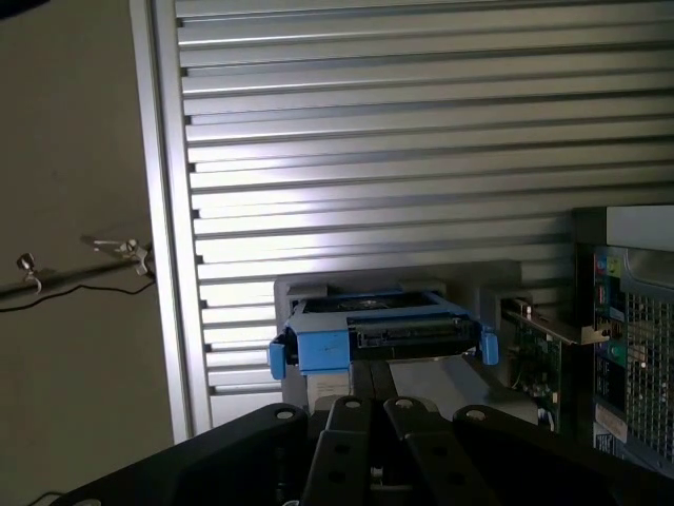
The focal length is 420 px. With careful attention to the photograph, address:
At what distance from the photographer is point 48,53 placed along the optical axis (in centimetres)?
118.0

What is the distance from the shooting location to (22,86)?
1.189 metres

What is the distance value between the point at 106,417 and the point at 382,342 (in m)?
1.369

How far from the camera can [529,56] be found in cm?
35.0

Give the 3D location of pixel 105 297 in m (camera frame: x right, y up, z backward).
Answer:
(-0.694, -0.121, -1.237)

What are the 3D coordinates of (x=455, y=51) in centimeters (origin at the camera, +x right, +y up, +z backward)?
(10.1, 17.6, -35.0)

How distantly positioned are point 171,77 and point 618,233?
377mm

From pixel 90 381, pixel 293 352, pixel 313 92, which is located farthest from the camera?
pixel 90 381

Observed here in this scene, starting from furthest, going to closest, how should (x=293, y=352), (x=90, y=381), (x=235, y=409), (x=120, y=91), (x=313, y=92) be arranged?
(x=90, y=381) > (x=120, y=91) > (x=235, y=409) > (x=313, y=92) > (x=293, y=352)

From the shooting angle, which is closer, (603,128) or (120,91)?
(603,128)

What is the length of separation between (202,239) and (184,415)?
0.530 feet

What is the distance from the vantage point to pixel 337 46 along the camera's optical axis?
13.79 inches

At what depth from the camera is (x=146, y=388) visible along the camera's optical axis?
1259 mm

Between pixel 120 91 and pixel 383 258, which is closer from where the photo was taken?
pixel 383 258

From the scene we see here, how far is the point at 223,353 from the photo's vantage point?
37.3 cm

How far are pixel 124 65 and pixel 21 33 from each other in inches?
12.17

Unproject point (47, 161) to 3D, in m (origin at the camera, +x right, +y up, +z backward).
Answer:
(-0.849, 0.281, -1.204)

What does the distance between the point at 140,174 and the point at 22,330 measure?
24.01 inches

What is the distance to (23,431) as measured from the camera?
1293 mm

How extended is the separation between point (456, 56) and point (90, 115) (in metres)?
1.198

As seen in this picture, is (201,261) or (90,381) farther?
(90,381)

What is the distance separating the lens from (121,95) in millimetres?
1184

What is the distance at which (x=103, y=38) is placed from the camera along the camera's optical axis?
117.5 cm
